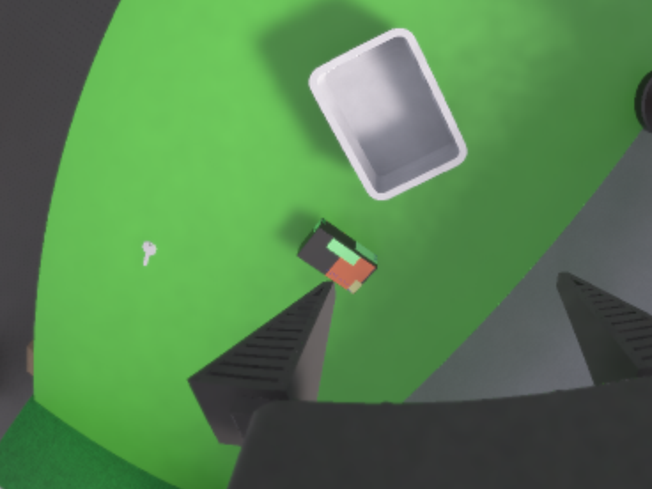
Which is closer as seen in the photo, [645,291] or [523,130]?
[523,130]

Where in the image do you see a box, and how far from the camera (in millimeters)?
(337, 256), 491 millimeters

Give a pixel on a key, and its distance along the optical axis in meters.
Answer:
(149, 250), 0.558 meters

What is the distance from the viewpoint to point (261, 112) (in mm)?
454

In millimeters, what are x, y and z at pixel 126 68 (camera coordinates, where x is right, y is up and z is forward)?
(-259, 203, 448)

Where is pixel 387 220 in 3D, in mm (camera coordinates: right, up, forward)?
(73, 29, 495)

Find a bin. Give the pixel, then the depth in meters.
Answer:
(388, 114), 0.434 meters

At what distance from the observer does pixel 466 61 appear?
397 millimetres

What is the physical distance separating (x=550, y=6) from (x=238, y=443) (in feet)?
1.571

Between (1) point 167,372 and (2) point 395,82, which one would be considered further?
(1) point 167,372

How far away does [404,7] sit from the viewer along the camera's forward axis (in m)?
0.381

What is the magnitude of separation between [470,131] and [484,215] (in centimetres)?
10.7

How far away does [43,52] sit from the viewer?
1116mm

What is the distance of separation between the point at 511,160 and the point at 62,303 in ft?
2.455

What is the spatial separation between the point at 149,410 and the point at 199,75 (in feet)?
2.065

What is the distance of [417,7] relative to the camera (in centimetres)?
37.9

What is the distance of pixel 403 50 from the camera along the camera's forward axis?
0.399m

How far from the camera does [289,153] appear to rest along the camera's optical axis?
0.472 meters

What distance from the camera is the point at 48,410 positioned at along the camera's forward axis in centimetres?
83.5
